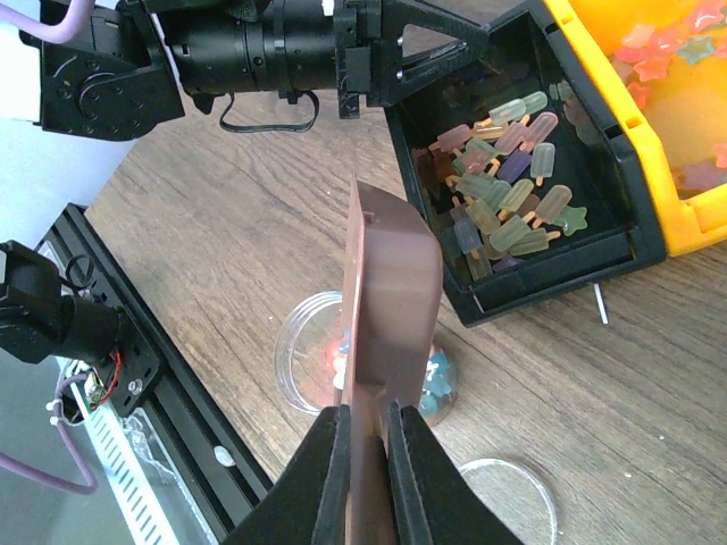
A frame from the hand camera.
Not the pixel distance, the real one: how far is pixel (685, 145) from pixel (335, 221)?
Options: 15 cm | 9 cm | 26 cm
26 cm
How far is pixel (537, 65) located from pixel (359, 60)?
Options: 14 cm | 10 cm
14 cm
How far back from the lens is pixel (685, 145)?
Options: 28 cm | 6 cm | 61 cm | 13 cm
28 cm
